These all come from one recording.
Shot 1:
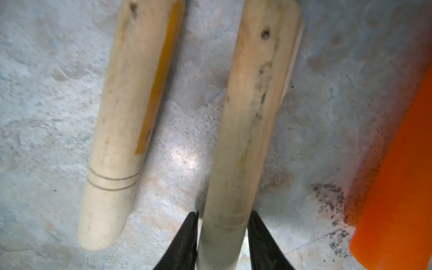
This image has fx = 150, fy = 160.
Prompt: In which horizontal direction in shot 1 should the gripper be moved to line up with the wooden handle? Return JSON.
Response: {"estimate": "left"}

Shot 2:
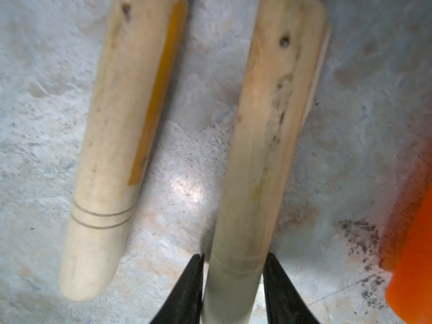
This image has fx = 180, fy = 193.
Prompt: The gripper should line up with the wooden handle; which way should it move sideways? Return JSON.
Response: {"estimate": "left"}

